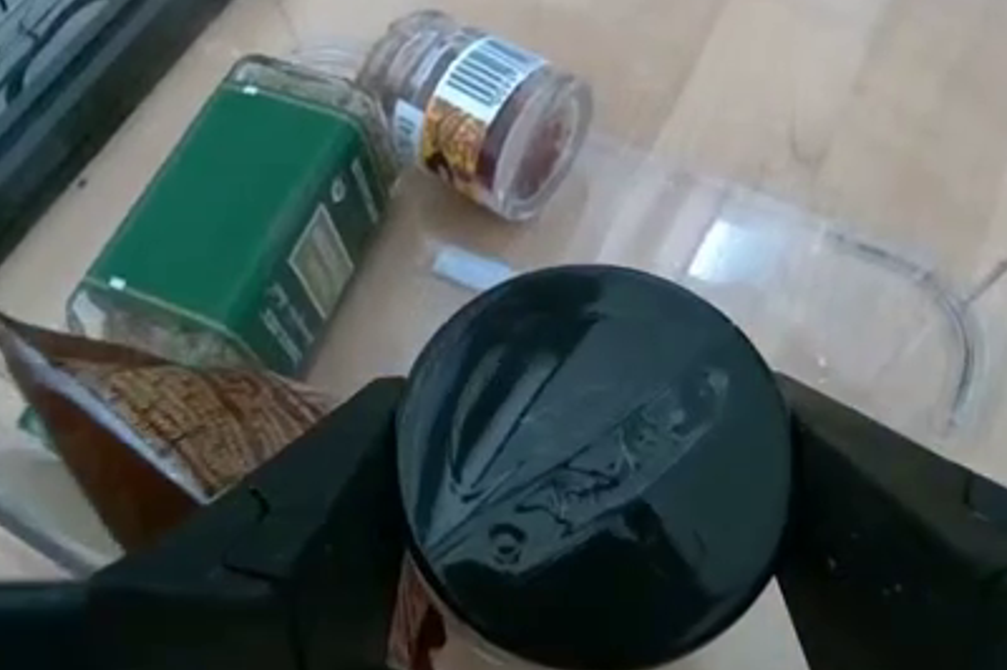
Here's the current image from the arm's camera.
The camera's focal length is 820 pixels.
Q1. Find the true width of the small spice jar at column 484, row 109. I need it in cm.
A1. It measures about 3.6 centimeters.

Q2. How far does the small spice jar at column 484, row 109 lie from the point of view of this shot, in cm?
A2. Around 19.3 centimeters.

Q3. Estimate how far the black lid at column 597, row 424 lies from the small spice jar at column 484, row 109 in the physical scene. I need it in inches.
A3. That's roughly 4.9 inches.

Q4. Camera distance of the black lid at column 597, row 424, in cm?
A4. Around 8.1 centimeters.

